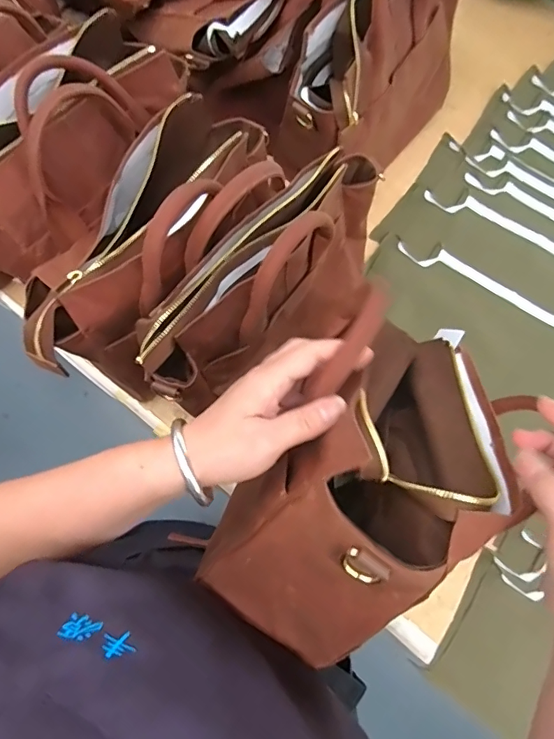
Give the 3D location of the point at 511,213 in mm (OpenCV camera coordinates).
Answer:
(316, -210, 656)

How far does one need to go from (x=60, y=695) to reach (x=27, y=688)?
1.4 centimetres

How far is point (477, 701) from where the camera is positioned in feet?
1.601

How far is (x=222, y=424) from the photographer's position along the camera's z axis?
0.943ft

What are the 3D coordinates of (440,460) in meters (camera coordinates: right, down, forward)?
(0.126, 0.071, 0.371)

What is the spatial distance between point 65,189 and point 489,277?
1.691 feet

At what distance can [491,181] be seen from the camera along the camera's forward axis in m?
0.667

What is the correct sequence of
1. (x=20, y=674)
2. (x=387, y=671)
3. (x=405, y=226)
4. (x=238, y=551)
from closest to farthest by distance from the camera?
(x=20, y=674) < (x=238, y=551) < (x=387, y=671) < (x=405, y=226)

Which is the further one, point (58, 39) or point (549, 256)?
point (549, 256)

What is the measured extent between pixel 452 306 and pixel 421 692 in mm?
448

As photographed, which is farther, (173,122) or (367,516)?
(173,122)

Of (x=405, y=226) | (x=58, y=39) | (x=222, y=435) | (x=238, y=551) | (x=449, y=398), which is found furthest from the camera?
(x=405, y=226)

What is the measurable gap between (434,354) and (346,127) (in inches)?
9.87

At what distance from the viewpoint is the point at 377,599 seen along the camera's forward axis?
317 millimetres

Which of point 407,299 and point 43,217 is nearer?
point 43,217

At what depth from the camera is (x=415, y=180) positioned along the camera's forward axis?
0.673m

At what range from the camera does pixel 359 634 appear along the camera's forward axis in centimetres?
33.8

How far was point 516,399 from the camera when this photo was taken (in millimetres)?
385

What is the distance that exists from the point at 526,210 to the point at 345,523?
22.62 inches

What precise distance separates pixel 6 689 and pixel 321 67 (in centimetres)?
59.5

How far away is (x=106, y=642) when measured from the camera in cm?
23.0

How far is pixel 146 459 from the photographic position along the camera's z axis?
0.294 m

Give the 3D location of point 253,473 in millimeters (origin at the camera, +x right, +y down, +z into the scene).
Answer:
(-14, 63, 288)
